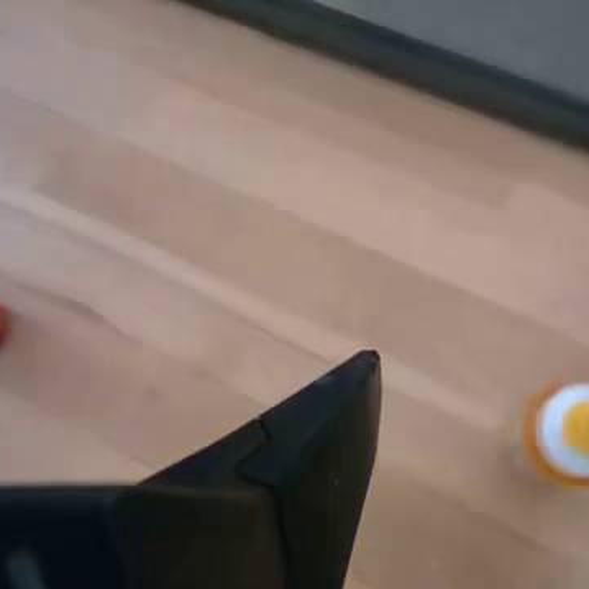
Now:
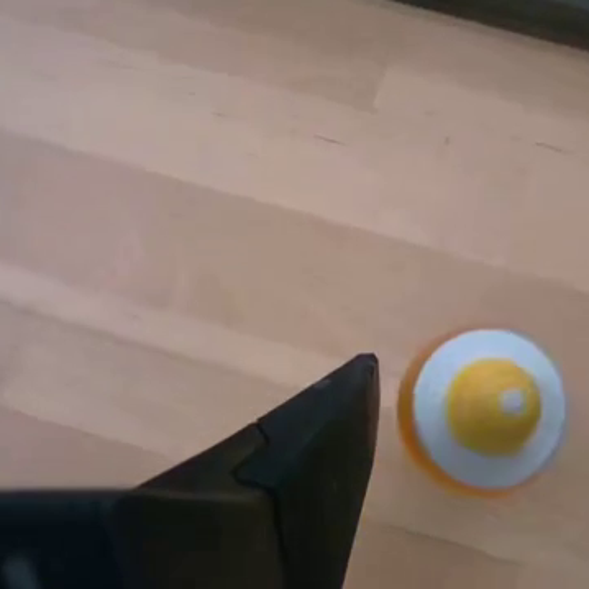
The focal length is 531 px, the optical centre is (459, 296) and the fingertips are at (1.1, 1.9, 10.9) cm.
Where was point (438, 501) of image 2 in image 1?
[546, 498]
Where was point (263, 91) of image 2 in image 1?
[429, 188]
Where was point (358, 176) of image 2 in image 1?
[491, 259]
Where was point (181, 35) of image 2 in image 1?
[376, 141]
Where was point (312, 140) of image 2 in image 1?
[461, 229]
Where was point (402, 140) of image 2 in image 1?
[524, 236]
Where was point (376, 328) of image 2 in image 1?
[496, 375]
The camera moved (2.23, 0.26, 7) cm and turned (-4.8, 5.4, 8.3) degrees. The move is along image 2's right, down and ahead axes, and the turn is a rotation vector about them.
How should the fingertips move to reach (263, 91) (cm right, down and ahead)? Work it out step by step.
In image 1: (429, 188)
Lens distortion: small
With the camera's turn undone = (429, 188) rotated by (4.8, -5.4, -8.3) degrees = (358, 149)
Parallax in x = 358 - 263 = 95 px
Pixels from centre = 358 - 459 = -101 px
Depth = (focal length · move right - pixels from centre · move ahead) / parallax = (531 · 2.23 - (-101) · 7) / 95 = (1184.13 - (-707)) / 95 = 1891.13 / 95 = 19.9 cm
Right of the camera = (x - centre x) · depth / focal length = (263 - 459) · 19.9 / 531 = -7.3 cm
Down from the camera = (y - centre y) · depth / focal length = (91 - 296) · 19.9 / 531 = -7.7 cm
Offset = (right, down, depth) - fingertips = (-7.3, -7.7, 19.9) - (1.1, 1.9, 10.9) = (-8.4, -9.6, 9.0) cm
Between the fingers? no
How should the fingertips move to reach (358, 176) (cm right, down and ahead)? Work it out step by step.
In image 1: (491, 259)
Lens distortion: small
With the camera's turn undone = (491, 259) rotated by (4.8, -5.4, -8.3) degrees = (432, 213)
Parallax in x = 432 - 358 = 74 px
Pixels from centre = 432 - 459 = -27 px
Depth = (focal length · move right - pixels from centre · move ahead) / parallax = (531 · 2.23 - (-27) · 7) / 74 = (1184.13 - (-189)) / 74 = 1373.13 / 74 = 18.6 cm
Right of the camera = (x - centre x) · depth / focal length = (358 - 459) · 18.6 / 531 = -3.5 cm
Down from the camera = (y - centre y) · depth / focal length = (176 - 296) · 18.6 / 531 = -4.2 cm
Offset = (right, down, depth) - fingertips = (-3.5, -4.2, 18.6) - (1.1, 1.9, 10.9) = (-4.6, -6.1, 7.7) cm
Between the fingers? no
